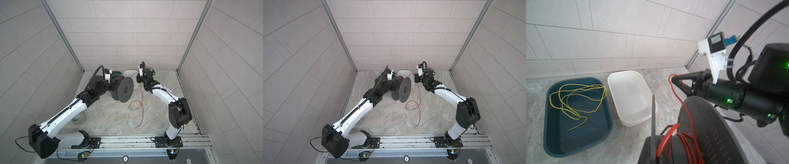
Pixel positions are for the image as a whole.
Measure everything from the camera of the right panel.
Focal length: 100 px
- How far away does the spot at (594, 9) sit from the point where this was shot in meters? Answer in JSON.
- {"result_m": 0.336}
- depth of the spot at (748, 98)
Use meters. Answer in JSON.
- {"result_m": 0.187}
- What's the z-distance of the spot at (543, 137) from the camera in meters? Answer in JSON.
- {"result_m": 0.263}
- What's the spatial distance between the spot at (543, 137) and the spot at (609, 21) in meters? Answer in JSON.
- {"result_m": 0.429}
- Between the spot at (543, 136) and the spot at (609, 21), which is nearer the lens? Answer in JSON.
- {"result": "spot at (543, 136)"}
